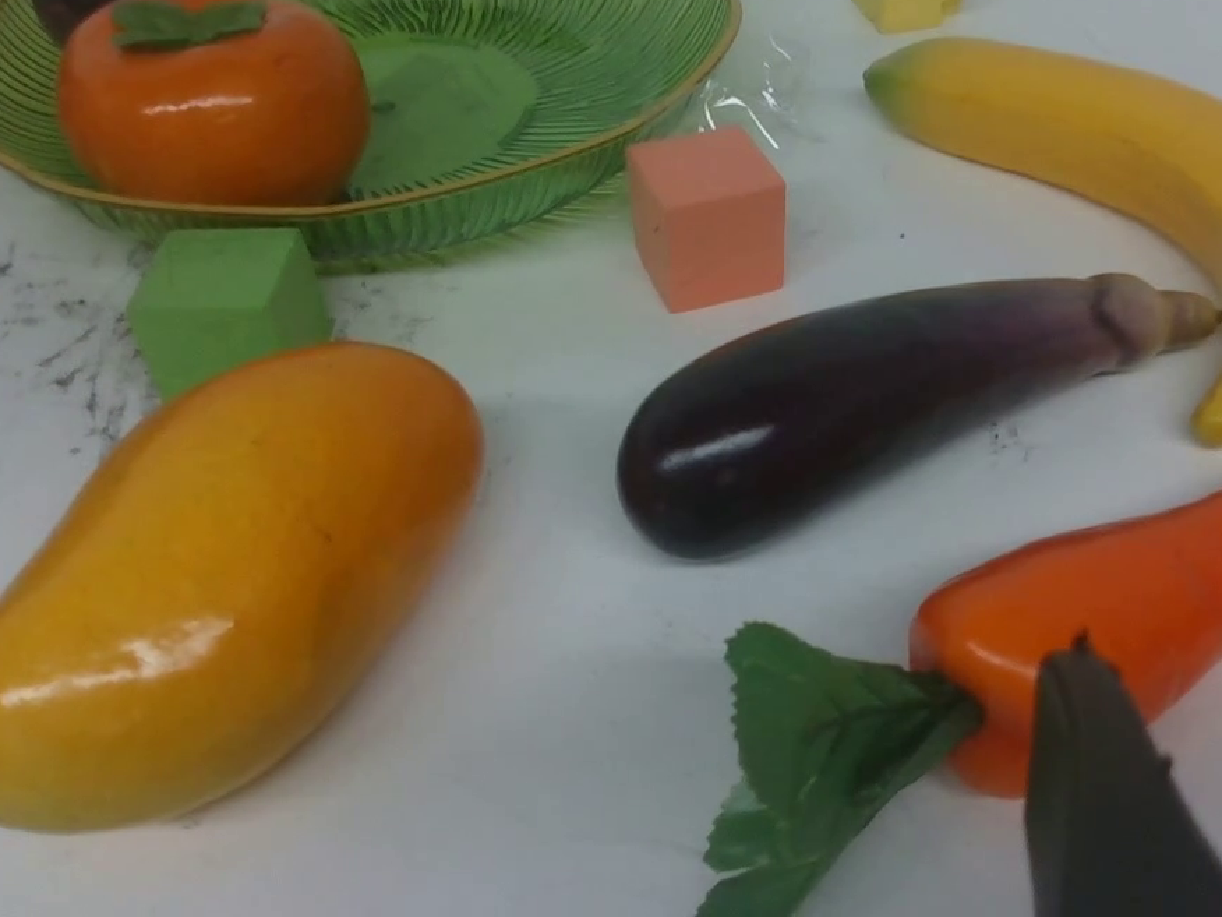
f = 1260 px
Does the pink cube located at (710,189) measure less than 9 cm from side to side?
yes

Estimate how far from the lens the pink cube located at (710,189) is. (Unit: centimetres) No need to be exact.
33 cm

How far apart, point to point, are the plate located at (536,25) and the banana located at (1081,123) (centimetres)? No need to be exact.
21 cm

